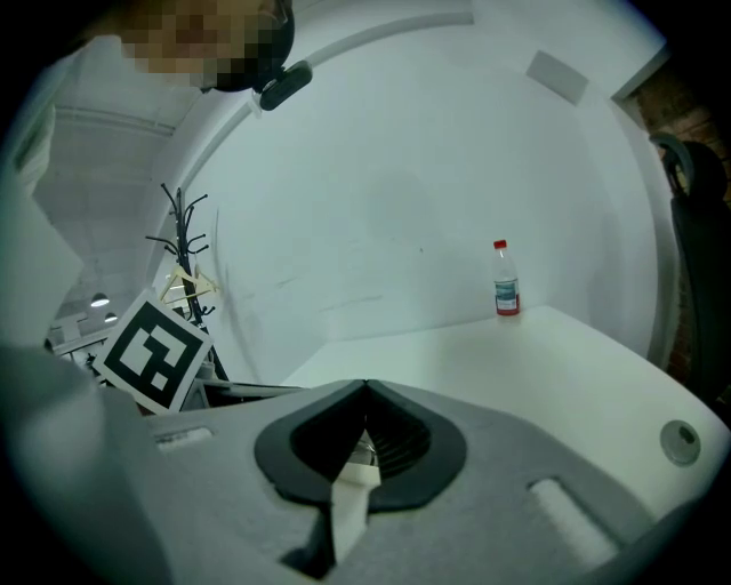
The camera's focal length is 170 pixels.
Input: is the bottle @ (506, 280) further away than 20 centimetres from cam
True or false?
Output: true
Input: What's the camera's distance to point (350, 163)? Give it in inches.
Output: around 21.1 inches
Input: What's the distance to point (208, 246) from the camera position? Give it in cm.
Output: around 76.8 centimetres
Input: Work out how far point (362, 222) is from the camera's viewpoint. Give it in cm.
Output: around 56.0 centimetres
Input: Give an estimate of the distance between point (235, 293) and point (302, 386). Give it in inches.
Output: around 30.8 inches
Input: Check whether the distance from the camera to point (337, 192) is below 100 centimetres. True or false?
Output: true
